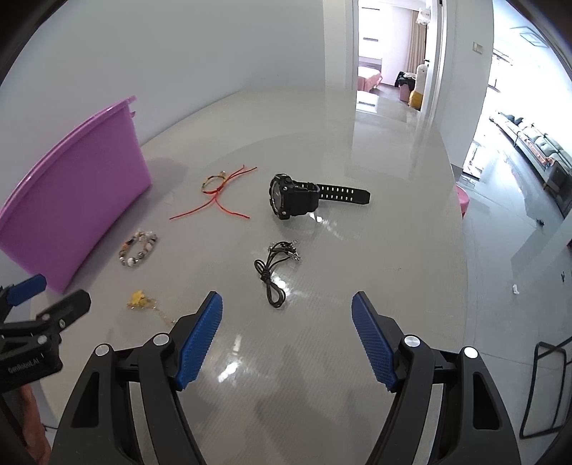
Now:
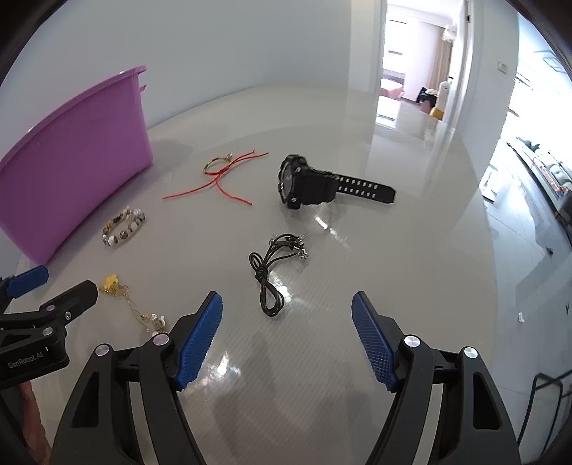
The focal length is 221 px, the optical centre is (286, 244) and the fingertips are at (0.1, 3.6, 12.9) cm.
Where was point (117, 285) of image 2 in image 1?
[145, 300]
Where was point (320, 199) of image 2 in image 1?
[305, 210]
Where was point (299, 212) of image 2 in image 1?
[289, 221]
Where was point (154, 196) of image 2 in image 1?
[161, 217]
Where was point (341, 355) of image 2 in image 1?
[340, 344]
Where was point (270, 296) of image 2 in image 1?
[274, 293]
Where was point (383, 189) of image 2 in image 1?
[359, 193]
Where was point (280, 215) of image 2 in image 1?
[274, 225]
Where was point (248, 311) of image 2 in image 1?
[255, 311]
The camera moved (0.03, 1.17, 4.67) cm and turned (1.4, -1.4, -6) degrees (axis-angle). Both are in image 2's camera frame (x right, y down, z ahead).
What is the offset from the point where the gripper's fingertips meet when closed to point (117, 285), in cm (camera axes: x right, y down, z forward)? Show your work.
Same point in image 1: (145, 300)
Lens distortion: too large to triangulate
Depth by eye ~ 16.3 cm
Right of the camera ~ -16.2 cm
Down from the camera ~ 4.0 cm
Offset = (right, down, depth) - fingertips = (-16.2, 4.0, 16.3) - (0.1, 3.6, 12.9) = (-16.3, 0.4, 3.4) cm
Would the fingertips close on that exact spot? no
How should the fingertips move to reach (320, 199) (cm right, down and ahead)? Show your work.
Same point in image 1: (305, 210)
Lens distortion: small
Corrected for the turn = (305, 210) rotated by (-1.4, 1.4, 6) degrees = (314, 218)
Parallax in y = 218 - 199 = 19 px
Pixels from centre = 218 - 244 = -26 px
Depth = (focal length * move down - pixels from centre * move ahead) / parallax = (221 * 1.17 - (-26) * 4.67) / 19 = (258.57 - (-121.42)) / 19 = 379.99 / 19 = 20.0 cm
Right of the camera = (x - centre x) * depth / focal length = (320 - 286) * 20.0 / 221 = 3.1 cm
Down from the camera = (y - centre y) * depth / focal length = (199 - 244) * 20.0 / 221 = -4.1 cm
Offset = (right, down, depth) - fingertips = (3.1, -4.1, 20.0) - (0.1, 3.6, 12.9) = (3.0, -7.7, 7.1) cm
Would the fingertips close on that exact spot? no
